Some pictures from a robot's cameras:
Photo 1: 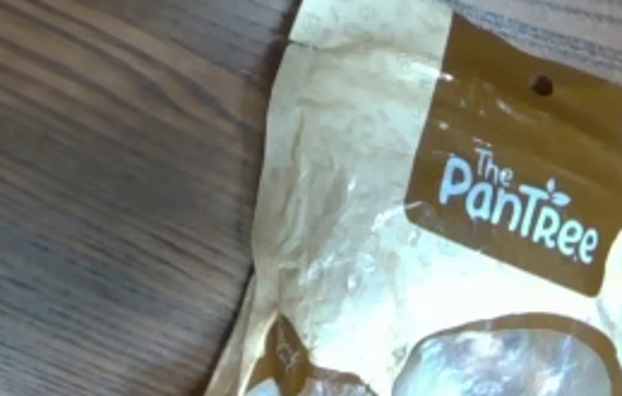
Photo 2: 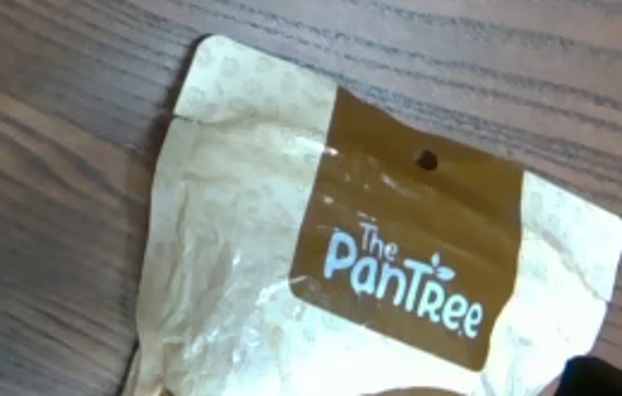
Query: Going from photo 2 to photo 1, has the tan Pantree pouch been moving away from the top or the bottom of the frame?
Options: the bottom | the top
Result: the bottom
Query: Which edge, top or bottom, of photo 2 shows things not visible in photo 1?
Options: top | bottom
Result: top
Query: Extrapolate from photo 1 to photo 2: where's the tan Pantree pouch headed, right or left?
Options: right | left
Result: left
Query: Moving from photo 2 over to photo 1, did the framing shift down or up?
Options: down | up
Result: down
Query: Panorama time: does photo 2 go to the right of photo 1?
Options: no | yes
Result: yes
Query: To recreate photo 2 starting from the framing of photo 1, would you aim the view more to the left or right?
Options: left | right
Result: right
